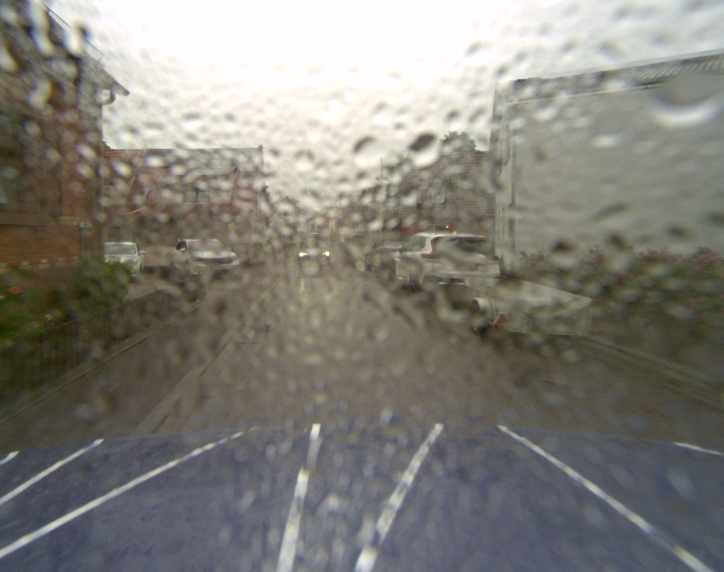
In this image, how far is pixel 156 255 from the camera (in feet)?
53.1

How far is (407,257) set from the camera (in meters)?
10.0

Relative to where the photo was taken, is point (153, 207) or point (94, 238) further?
point (153, 207)

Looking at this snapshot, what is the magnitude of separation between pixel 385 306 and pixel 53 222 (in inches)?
260

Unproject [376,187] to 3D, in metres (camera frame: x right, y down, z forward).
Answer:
(1.91, -14.54, 52.87)

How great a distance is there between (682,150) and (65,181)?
46.1 feet

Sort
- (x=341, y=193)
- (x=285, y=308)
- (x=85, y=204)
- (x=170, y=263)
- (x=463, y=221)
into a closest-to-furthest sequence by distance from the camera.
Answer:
1. (x=85, y=204)
2. (x=285, y=308)
3. (x=170, y=263)
4. (x=463, y=221)
5. (x=341, y=193)

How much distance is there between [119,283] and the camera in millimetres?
6249

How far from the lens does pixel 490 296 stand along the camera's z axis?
233 inches

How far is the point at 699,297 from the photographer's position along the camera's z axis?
6121 mm

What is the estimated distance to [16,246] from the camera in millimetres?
4771

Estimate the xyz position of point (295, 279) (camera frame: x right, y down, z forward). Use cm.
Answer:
(-278, -27, 1456)

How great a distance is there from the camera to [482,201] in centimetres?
2529

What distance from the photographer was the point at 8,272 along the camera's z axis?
466 centimetres

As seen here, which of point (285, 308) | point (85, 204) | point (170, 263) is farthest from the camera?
point (170, 263)

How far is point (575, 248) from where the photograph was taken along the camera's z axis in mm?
10916

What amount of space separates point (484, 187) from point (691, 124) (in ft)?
54.2

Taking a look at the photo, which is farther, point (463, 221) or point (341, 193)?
point (341, 193)

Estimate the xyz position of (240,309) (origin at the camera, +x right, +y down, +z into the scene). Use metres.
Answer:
(-2.84, 0.53, 8.17)

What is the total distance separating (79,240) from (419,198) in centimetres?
2254

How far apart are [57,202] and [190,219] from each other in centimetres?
1719

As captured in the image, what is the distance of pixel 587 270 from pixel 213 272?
35.1ft
